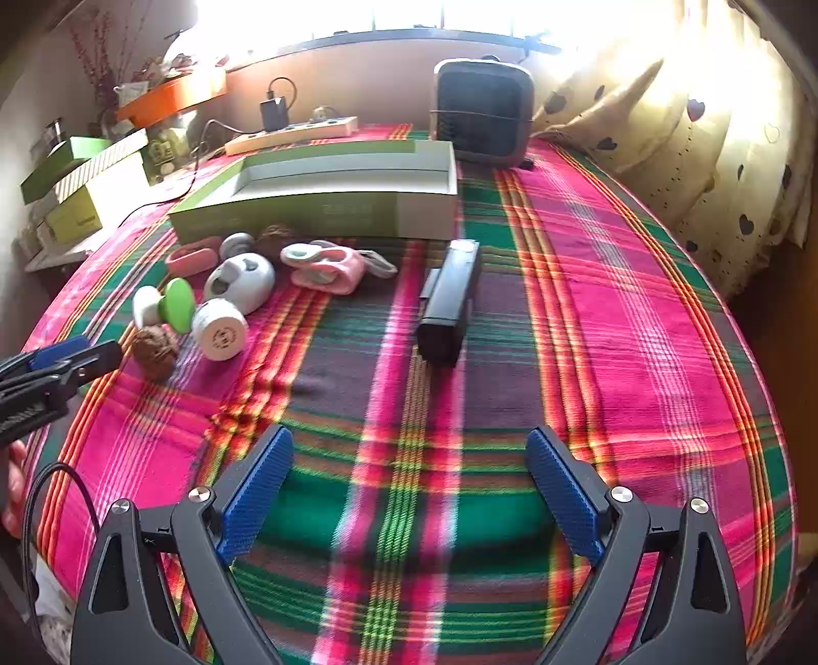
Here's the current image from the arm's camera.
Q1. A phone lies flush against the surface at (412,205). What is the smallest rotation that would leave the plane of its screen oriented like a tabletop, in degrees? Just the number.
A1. 89

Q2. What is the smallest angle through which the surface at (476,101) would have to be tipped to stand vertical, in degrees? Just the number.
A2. 6

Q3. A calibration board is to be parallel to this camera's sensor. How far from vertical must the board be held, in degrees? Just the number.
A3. 48

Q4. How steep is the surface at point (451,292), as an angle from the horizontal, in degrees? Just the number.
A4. 7

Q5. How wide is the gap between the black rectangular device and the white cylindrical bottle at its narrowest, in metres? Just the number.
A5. 0.083

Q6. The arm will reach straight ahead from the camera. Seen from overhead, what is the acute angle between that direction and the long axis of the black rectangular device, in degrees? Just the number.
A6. 17

